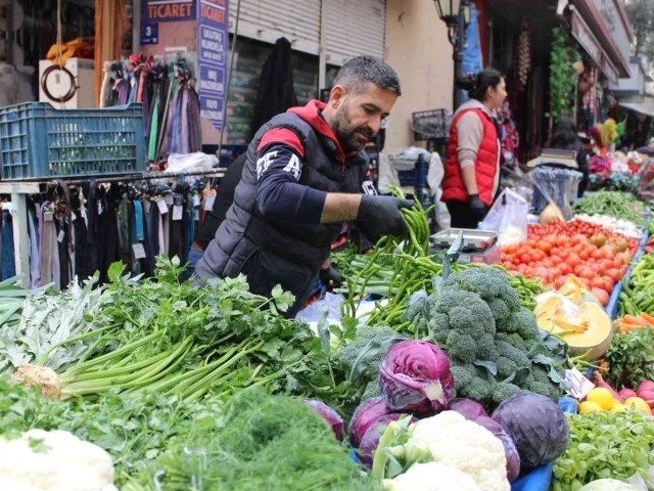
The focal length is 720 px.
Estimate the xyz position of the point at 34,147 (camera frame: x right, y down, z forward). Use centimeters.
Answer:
(-187, -62, 460)

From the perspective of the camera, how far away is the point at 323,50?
9.52 meters

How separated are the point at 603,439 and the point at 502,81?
16.7 ft

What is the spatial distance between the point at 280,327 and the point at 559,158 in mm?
8403

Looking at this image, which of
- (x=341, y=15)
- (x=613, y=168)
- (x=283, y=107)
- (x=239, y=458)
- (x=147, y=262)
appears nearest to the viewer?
(x=239, y=458)

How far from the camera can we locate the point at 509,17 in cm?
1466

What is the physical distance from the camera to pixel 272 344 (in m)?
2.35

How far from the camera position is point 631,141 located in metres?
35.5

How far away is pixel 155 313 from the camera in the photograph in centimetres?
248

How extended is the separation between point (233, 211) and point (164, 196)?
6.84ft

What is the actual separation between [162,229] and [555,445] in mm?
3910

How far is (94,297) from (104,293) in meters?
0.05

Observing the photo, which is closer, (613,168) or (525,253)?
(525,253)

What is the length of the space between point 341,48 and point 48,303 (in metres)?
8.10

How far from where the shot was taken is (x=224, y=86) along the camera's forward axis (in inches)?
282

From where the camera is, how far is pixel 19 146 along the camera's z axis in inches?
186

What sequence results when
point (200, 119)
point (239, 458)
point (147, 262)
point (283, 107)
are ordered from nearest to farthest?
1. point (239, 458)
2. point (147, 262)
3. point (200, 119)
4. point (283, 107)

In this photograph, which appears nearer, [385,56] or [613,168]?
[385,56]

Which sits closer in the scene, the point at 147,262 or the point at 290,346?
the point at 290,346

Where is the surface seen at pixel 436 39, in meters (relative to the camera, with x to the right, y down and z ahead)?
(1.92, -3.61, 12.69)

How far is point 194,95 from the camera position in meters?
6.49

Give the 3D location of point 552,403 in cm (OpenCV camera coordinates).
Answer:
(70, 49, 226)

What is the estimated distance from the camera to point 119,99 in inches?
246
